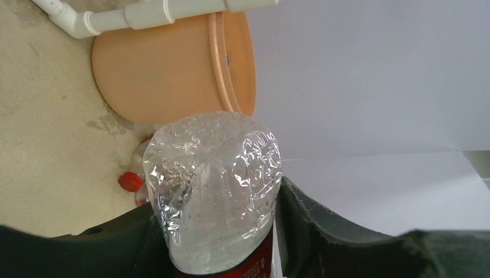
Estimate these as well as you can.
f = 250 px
How much jaw opening does the red cap at 132,182 require?
(A) 4.1 cm
(B) 1.9 cm
(A)

